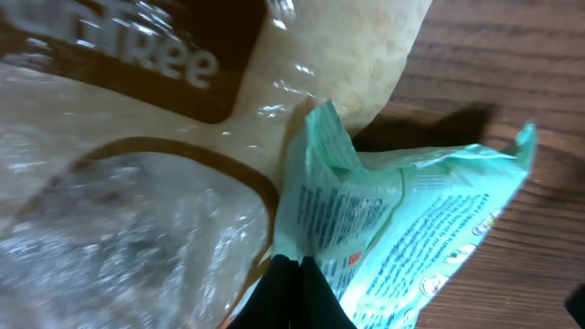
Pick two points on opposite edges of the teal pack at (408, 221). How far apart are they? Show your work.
Physical size ≈ 7.2 cm
Opposite edges: (279, 208), (489, 230)
Size in pixels = √((489 - 279)² + (230 - 208)²) = 211 px
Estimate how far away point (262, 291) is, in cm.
6.8
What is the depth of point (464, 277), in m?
0.153
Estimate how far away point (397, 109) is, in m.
0.104
